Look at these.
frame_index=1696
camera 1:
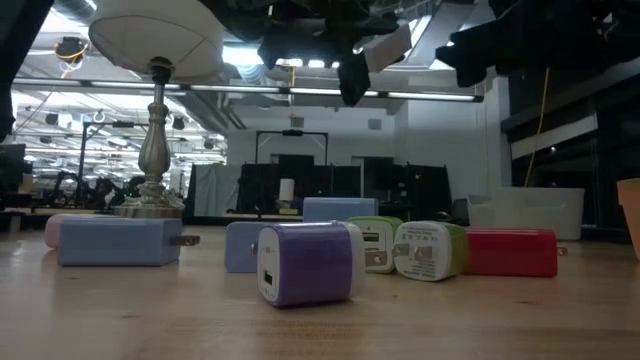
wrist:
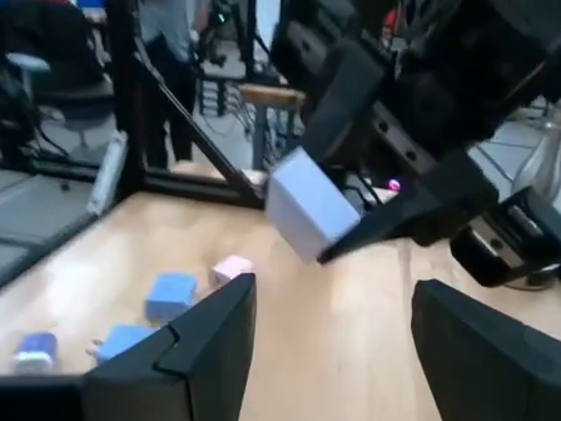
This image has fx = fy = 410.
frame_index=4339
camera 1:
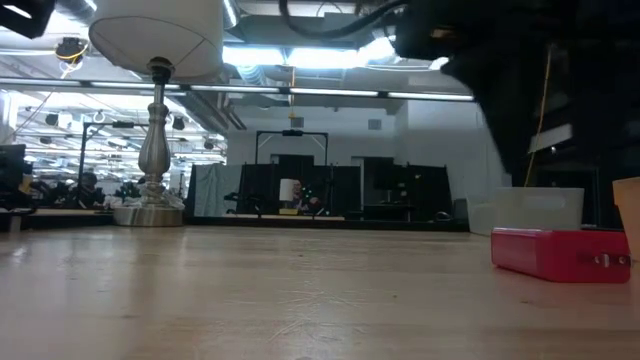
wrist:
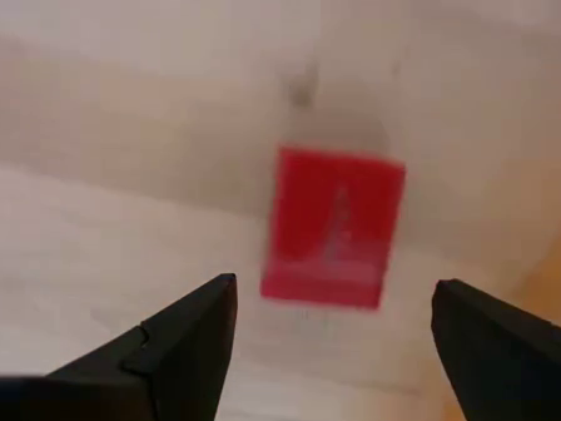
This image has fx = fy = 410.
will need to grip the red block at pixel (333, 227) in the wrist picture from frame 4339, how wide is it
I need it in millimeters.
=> 43 mm
